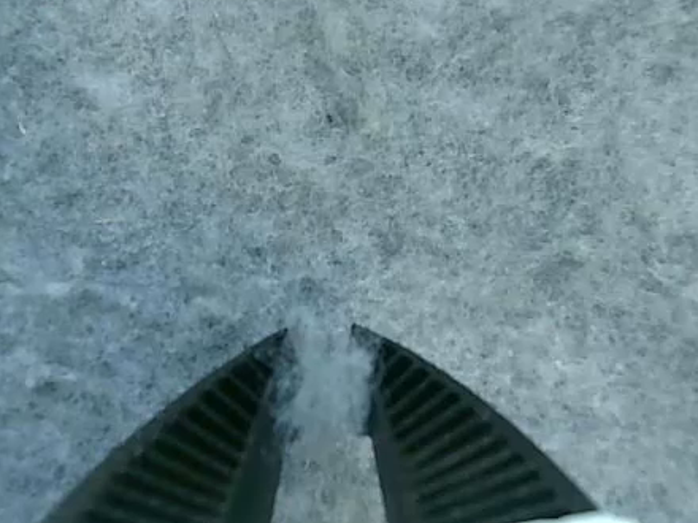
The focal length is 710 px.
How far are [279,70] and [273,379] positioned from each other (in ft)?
0.205

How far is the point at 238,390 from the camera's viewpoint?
0.116m

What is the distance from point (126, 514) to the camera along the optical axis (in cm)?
8.7

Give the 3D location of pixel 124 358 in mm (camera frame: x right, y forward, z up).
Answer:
(-44, 139, -19)

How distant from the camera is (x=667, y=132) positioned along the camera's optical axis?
0.139 metres

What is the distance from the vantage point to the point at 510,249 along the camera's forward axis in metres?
0.138

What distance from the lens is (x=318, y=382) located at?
0.132 m

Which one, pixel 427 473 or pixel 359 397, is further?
pixel 359 397

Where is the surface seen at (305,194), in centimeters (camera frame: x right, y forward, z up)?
(-0.9, 14.1, 1.3)

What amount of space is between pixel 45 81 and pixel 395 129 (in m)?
0.072

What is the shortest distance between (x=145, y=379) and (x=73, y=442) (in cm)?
1.8

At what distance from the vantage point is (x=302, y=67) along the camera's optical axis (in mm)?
144

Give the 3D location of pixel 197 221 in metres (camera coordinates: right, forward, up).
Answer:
(-0.030, 0.141, 0.008)

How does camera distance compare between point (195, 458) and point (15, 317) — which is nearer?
point (195, 458)

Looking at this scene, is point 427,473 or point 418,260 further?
point 418,260

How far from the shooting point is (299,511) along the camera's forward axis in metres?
0.135

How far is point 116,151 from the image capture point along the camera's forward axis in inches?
5.65

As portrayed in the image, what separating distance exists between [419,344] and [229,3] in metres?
0.079

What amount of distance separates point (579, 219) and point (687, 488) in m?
0.053

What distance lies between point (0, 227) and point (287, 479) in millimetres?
76

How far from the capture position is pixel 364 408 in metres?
0.126
